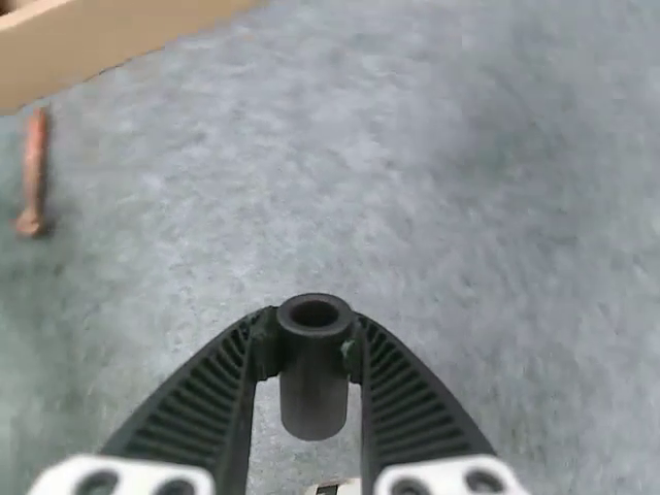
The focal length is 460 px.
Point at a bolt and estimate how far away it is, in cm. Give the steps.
Pixel: (34, 170)
Opposite edges: (31, 236), (35, 109)
Apparent span = √((35 - 31)² + (236 - 109)²) = 127 px
Actual span ≈ 8.0 cm
Depth = focal length × actual span / apparent span = 460 × 8.0 / 127 = 29.0 cm
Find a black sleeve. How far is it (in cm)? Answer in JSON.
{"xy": [312, 390], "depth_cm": 12.8}
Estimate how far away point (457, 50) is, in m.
0.268
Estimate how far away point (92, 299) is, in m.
0.286
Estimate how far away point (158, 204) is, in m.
0.282
